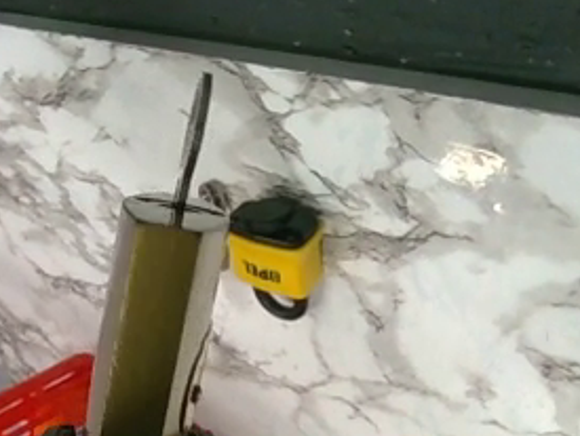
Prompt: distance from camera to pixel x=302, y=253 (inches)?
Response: About 15.7 inches

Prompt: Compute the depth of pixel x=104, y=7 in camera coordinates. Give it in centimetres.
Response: About 44.7 centimetres

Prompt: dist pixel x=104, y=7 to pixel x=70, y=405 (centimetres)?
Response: About 29.2 centimetres

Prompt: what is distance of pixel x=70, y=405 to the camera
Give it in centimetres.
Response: About 58.7 centimetres

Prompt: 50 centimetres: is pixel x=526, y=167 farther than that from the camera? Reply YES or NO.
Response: NO

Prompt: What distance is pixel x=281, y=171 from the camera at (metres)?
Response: About 0.414 metres

